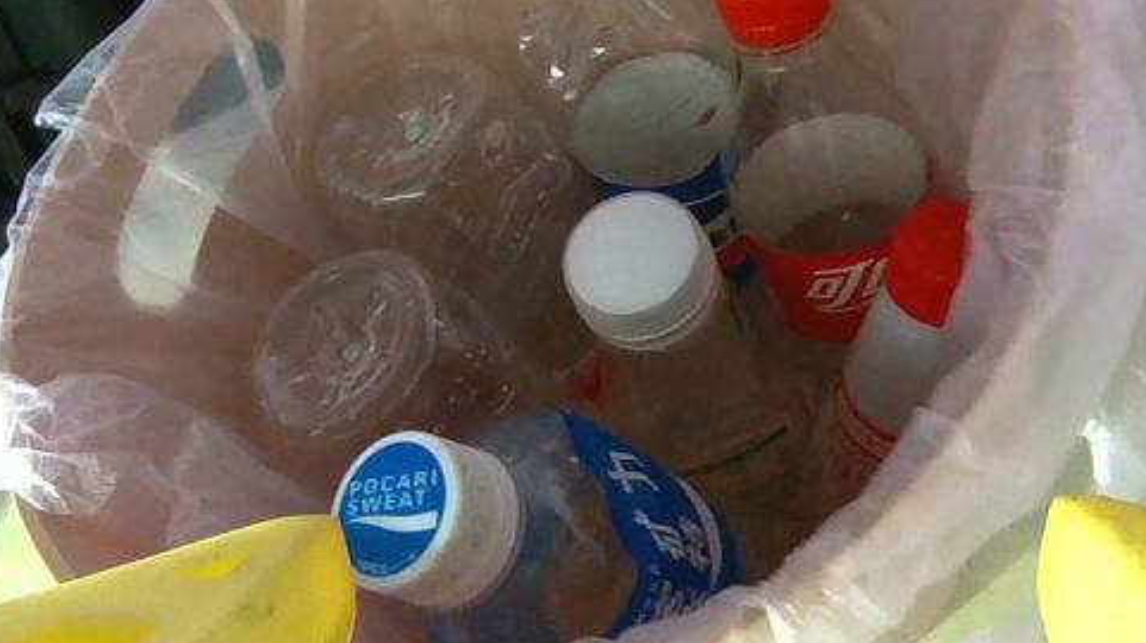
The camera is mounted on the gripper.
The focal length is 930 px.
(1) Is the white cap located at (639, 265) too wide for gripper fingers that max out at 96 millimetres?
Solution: no
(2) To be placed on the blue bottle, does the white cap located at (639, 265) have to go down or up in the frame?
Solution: down
